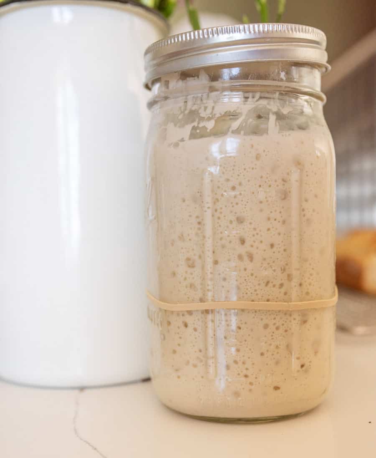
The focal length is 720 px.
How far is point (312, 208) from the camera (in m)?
0.346
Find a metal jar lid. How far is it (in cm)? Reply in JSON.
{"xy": [235, 48], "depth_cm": 33.3}
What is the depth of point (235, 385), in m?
0.340
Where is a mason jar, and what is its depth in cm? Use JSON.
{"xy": [241, 222], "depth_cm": 33.7}
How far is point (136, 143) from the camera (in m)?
0.406
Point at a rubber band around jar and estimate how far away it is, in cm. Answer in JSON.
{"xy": [244, 304], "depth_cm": 33.8}
